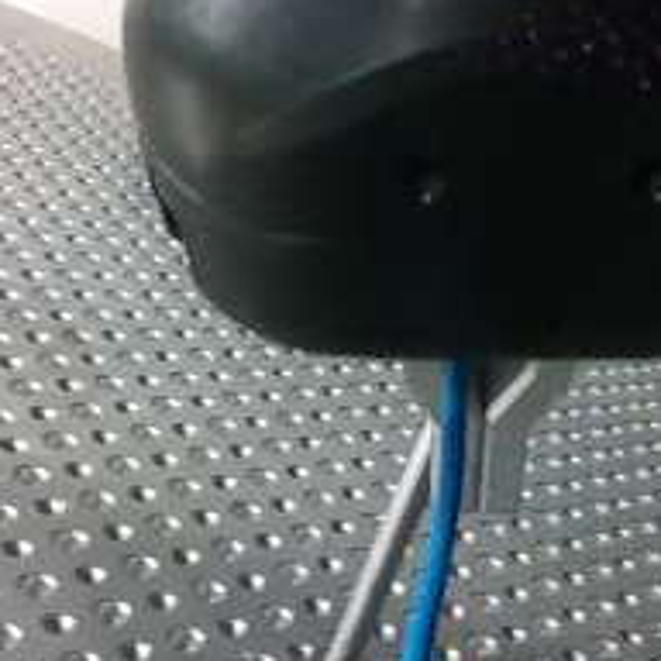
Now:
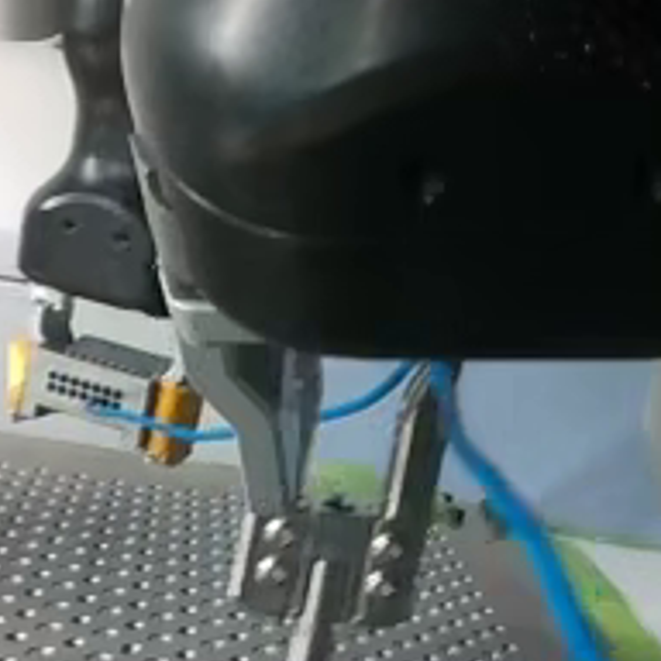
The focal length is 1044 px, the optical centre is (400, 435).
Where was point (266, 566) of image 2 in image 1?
hidden
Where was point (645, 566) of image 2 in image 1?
out of view
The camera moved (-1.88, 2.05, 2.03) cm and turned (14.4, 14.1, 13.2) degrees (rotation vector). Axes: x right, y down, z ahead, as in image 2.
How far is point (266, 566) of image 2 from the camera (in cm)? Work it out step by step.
In image 1: hidden, so can't triangulate
Depth ≈ 17.8 cm
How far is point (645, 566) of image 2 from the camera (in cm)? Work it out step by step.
In image 1: out of view, so can't triangulate
Depth ≈ 63.1 cm
